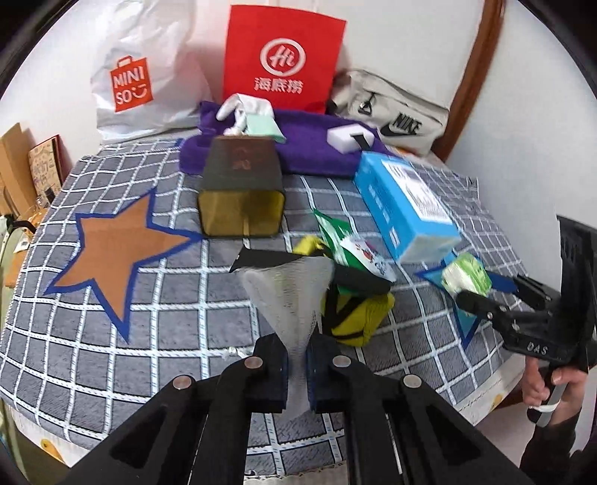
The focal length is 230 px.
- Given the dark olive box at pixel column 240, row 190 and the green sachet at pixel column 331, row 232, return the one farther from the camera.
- The green sachet
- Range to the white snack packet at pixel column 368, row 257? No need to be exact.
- 0.21 metres
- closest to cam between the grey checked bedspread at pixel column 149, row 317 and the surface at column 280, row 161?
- The grey checked bedspread at pixel column 149, row 317
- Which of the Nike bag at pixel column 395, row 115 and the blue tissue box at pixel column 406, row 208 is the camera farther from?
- The Nike bag
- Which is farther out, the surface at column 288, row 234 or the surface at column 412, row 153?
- The surface at column 412, row 153
